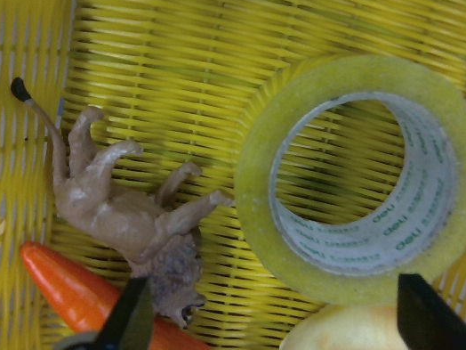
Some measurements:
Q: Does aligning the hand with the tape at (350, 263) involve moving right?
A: yes
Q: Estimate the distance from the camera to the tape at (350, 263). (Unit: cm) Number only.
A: 19.0
